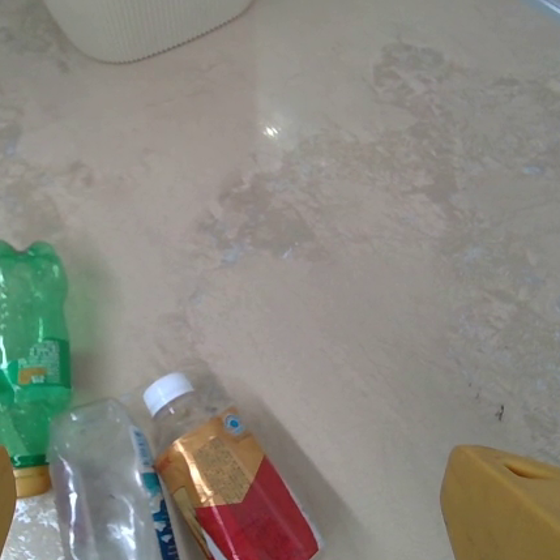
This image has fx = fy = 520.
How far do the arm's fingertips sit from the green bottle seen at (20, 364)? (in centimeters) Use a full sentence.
The fingertips are 24.8 cm from the green bottle seen at (20, 364).
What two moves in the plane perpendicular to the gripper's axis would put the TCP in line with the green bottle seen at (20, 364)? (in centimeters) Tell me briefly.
It's 12.6 cm left and 11.0 cm down.
